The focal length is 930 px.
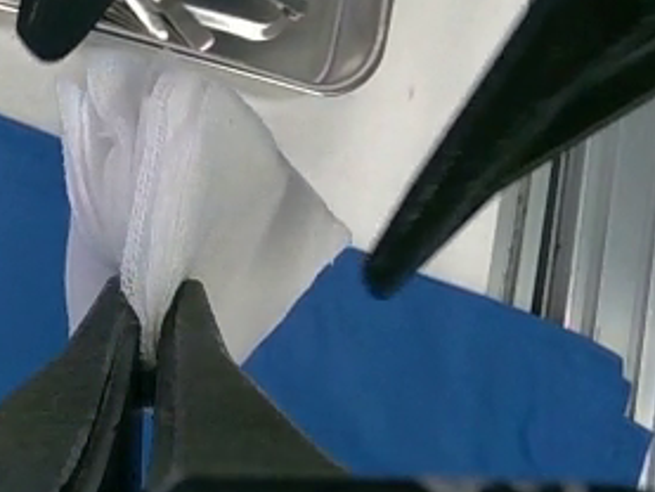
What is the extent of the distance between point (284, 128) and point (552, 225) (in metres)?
0.149

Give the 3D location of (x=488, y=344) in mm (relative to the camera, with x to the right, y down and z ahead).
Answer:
(75, 46, 463)

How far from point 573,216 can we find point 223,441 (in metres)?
0.431

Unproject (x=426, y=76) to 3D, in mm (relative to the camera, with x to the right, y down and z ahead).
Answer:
(47, -83, 462)

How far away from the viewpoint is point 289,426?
8.8 cm

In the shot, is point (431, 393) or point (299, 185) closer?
point (299, 185)

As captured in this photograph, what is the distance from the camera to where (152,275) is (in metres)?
0.133

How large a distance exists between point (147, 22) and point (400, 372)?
7.83 inches

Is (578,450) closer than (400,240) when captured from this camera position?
No

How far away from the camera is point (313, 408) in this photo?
1.405 ft

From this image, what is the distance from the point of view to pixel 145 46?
0.404m

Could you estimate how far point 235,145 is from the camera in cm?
15.0

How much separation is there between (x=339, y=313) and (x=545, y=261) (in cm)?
11.7

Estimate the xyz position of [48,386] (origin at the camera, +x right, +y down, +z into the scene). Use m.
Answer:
(-0.029, 0.015, 0.095)

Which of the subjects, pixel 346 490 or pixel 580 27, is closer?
pixel 346 490

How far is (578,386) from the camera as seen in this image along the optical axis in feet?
1.581

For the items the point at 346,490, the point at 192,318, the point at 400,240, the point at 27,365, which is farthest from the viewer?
the point at 27,365

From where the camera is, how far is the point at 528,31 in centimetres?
12.8

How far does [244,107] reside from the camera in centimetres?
15.1

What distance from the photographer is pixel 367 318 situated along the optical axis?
0.440 metres

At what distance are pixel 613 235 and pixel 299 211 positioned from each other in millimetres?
356

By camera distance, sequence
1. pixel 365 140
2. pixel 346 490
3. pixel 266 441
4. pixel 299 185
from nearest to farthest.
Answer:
1. pixel 346 490
2. pixel 266 441
3. pixel 299 185
4. pixel 365 140

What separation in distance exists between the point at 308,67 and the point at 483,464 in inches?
8.10
